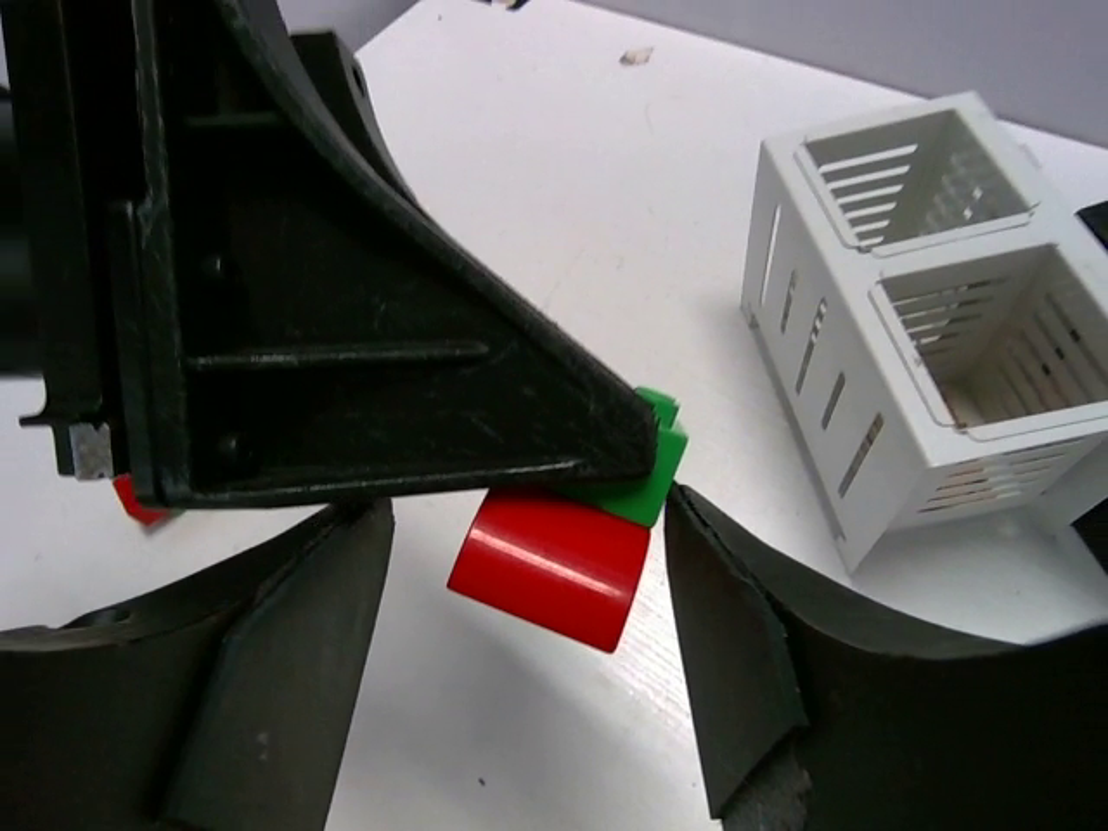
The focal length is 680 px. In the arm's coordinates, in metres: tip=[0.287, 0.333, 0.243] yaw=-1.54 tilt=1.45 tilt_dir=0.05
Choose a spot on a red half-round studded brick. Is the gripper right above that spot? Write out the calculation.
Red half-round studded brick: at (551, 561)
Spot straight below the gripper: (525, 500)
Gap right in the image: about 0.009 m
Gap up in the image: about -0.021 m
Image right, in the arm's axes = (cos(yaw), sin(yaw)) = (cos(-1.54), sin(-1.54)) = (0.031, -1.000)
Image up, in the arm's axes = (-sin(yaw), cos(yaw)) = (1.000, 0.031)
Move = gap right * image right + gap up * image up = 0.009 * (0.031, -1.000) + (-0.021) * (1.000, 0.031) = (-0.021, -0.010) m
New position = tip + move = (0.287, 0.333) + (-0.021, -0.010) = (0.266, 0.323) m
Length of the move = sqrt((-0.021)^2 + (-0.010)^2) = 0.023 m
Lined up (within 0.02 m)? 0.023 >= 0.02, so no
